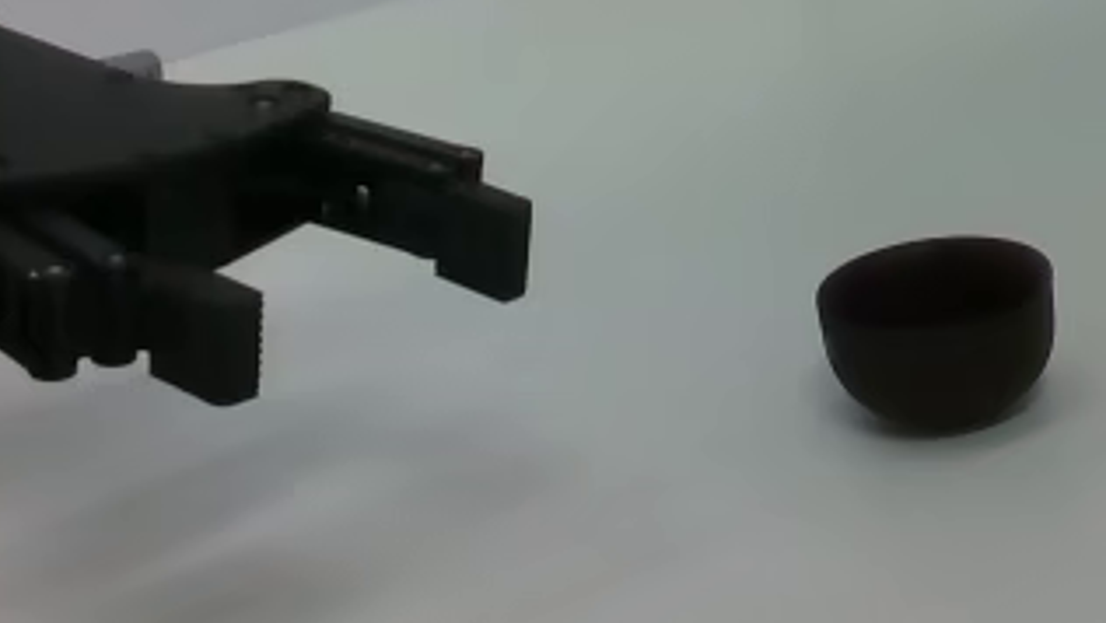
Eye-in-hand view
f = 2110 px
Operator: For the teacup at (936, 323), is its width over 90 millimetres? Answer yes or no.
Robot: no
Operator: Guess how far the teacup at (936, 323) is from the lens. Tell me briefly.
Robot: Measured from the camera, the teacup at (936, 323) is 47.1 centimetres away.
